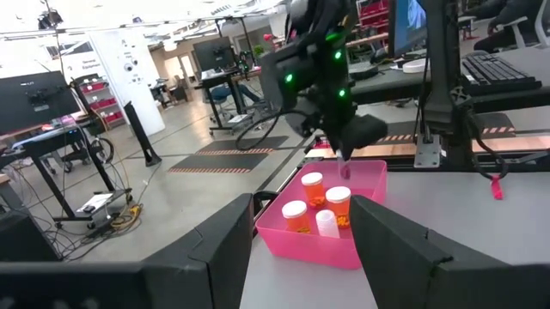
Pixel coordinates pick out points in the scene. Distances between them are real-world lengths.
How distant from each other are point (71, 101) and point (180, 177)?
1.30 metres

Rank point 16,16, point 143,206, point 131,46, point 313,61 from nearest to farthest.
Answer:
point 313,61 → point 143,206 → point 16,16 → point 131,46

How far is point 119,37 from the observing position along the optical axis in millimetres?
4486

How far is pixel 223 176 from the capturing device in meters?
3.00

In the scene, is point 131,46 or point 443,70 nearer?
point 443,70

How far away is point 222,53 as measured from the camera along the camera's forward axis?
3.95 m

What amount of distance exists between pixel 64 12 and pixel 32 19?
0.42m

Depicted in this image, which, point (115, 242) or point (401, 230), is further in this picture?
point (115, 242)

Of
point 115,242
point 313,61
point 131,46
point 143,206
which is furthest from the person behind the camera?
point 131,46

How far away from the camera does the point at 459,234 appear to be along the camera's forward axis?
42.9 cm

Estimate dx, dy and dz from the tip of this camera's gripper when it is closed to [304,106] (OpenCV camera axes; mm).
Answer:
(31, -96, 314)

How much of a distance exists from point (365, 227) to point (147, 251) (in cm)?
236.4

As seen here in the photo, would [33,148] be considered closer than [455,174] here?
No

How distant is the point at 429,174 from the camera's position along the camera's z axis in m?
0.60

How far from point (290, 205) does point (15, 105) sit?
2782 mm

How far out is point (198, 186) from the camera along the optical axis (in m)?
2.93

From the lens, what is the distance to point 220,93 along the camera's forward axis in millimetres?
4235

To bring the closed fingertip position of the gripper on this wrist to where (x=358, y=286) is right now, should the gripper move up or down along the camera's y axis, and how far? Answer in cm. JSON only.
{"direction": "down", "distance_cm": 16.5}

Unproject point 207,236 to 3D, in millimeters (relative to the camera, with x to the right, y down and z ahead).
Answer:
(-18, 20, 70)

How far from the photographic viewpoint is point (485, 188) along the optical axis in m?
0.51

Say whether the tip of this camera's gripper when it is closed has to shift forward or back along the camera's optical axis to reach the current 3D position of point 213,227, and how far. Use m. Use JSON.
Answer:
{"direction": "back", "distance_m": 0.035}

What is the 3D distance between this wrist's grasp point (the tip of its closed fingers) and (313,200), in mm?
494

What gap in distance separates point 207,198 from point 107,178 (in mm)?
1318

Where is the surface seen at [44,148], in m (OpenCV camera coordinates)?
(-2.076, -0.073, 2.448)

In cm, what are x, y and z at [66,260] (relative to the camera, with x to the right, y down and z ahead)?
(-173.3, 85.1, 226.0)

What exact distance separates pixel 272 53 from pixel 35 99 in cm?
287.9

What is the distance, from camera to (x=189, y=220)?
2354 millimetres
